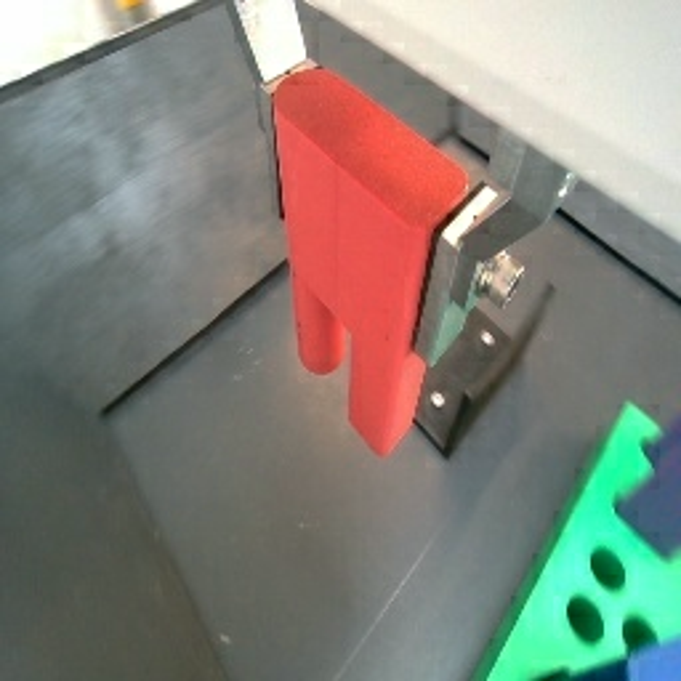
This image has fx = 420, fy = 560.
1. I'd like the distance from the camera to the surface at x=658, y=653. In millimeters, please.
158 millimeters.
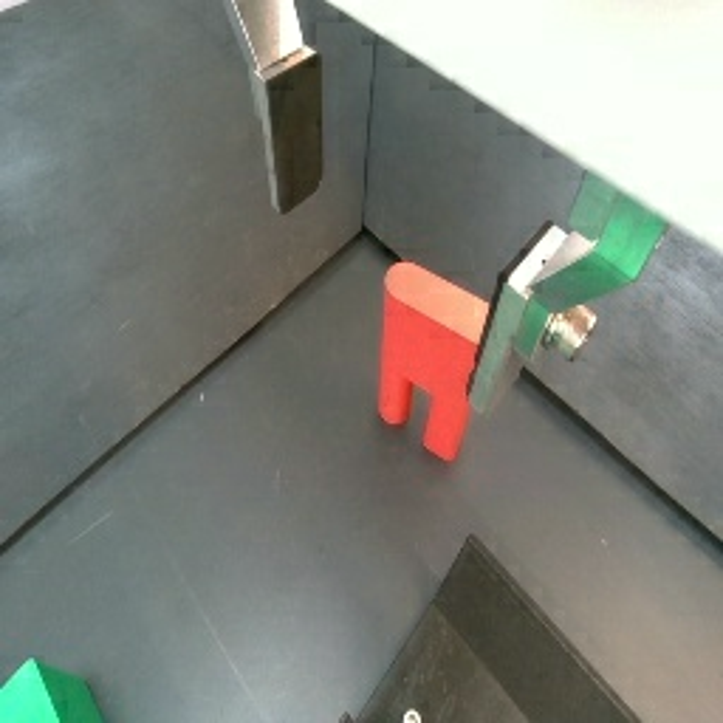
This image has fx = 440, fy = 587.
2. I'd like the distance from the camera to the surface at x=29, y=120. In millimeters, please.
276 millimeters.
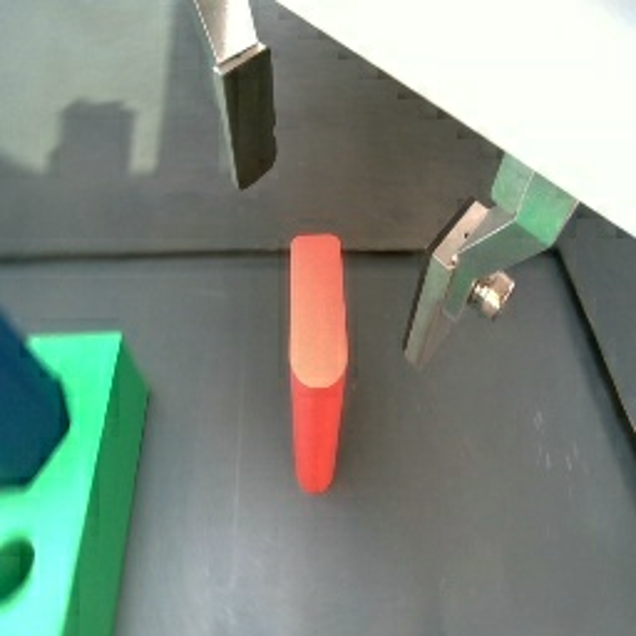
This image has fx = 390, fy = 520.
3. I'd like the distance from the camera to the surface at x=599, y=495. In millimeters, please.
233 millimeters.
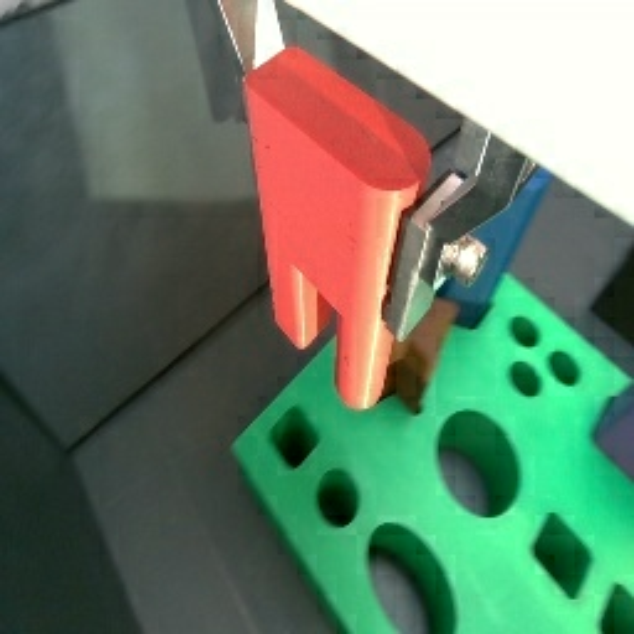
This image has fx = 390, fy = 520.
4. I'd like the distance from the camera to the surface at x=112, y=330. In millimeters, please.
298 millimeters.
